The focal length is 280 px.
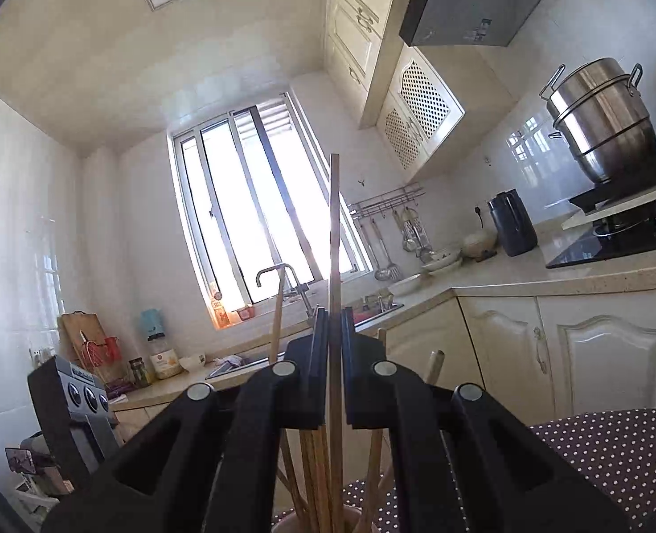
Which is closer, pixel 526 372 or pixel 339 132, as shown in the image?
pixel 526 372

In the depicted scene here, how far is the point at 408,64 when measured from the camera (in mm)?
903

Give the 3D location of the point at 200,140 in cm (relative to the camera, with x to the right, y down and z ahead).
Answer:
(-87.4, -84.0, 158.1)

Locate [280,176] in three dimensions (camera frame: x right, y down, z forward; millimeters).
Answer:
(-287, -540, 1586)

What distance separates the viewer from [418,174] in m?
1.339

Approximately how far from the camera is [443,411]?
65mm

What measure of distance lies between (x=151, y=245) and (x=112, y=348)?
65.3cm

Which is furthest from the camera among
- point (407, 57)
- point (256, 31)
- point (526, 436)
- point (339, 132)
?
point (339, 132)

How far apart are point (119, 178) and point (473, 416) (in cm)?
209.4

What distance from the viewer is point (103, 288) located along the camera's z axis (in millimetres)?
1083

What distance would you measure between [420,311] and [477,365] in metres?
0.332

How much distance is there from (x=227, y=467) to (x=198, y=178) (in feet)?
6.024

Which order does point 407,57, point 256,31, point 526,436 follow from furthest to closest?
point 256,31 > point 407,57 > point 526,436

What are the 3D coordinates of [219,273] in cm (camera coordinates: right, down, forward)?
(-63.5, 5.0, 151.8)

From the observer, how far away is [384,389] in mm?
73

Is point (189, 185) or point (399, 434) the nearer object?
point (399, 434)

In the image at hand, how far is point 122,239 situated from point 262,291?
0.957 meters

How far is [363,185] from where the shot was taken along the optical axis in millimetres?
1496

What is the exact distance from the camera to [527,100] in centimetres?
72.2

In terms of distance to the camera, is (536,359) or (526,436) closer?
(526,436)

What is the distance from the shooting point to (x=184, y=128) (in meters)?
1.562

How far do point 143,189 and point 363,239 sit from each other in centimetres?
141.4

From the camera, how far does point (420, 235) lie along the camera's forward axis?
147.1 centimetres
